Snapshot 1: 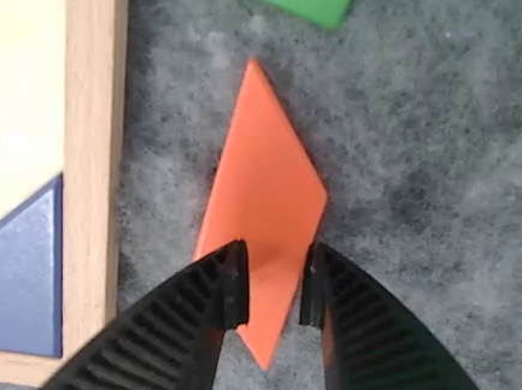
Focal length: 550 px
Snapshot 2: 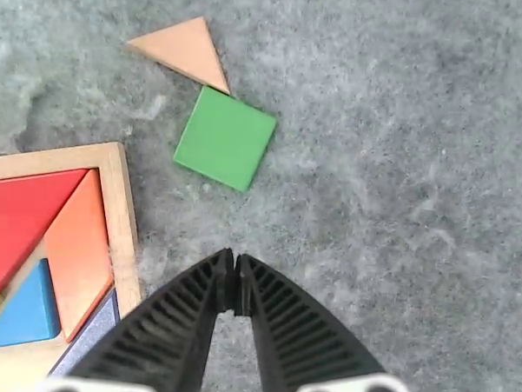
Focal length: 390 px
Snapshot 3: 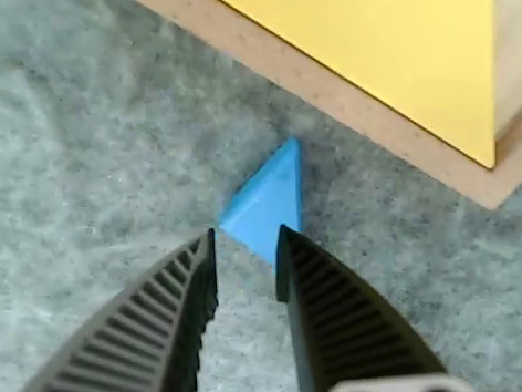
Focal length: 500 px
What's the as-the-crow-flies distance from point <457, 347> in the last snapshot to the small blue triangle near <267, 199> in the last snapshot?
10.5 centimetres
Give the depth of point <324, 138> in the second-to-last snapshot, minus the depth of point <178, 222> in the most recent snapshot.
2.8 centimetres
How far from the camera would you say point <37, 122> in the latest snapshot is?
13.6 centimetres
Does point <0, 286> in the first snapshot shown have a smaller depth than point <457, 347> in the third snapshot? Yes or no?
yes
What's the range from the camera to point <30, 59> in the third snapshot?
12.6 centimetres
